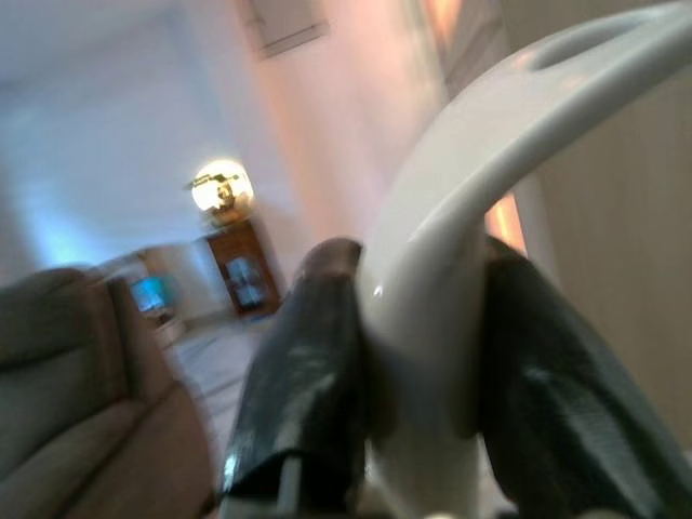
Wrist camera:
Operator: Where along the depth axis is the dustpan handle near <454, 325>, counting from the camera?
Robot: Roughly 2.4 in from the viewpoint.
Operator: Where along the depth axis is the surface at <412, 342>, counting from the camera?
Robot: Roughly 2.4 in from the viewpoint.
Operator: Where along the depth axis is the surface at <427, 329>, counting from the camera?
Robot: Roughly 2.4 in from the viewpoint.
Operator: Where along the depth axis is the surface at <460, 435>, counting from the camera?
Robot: Roughly 2.8 in from the viewpoint.
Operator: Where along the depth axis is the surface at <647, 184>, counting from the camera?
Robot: Roughly 35.0 in from the viewpoint.
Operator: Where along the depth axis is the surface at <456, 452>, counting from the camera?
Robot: Roughly 2.9 in from the viewpoint.
